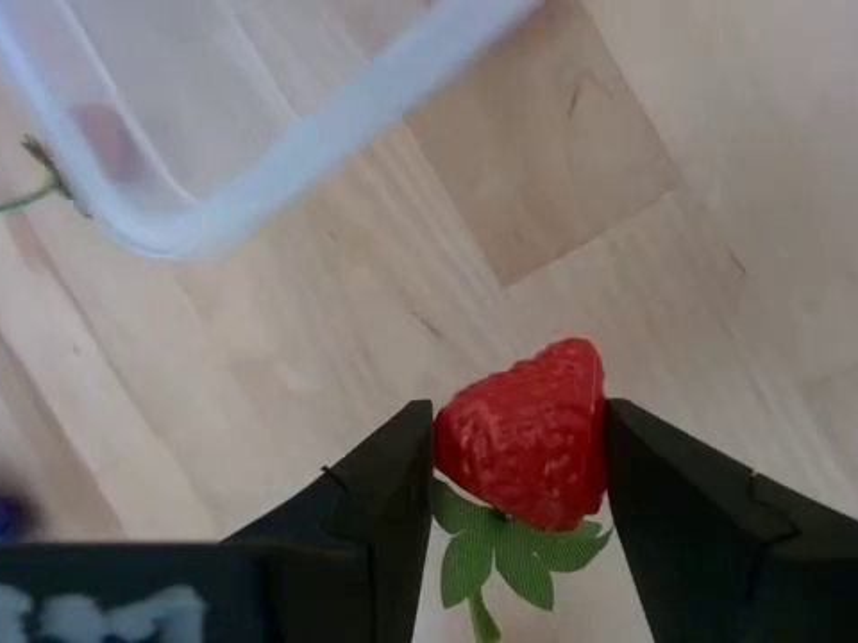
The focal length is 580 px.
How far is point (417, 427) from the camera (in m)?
0.091
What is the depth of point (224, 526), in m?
0.203
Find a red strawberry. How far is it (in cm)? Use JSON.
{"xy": [521, 420], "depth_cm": 9.5}
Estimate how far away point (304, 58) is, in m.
0.147
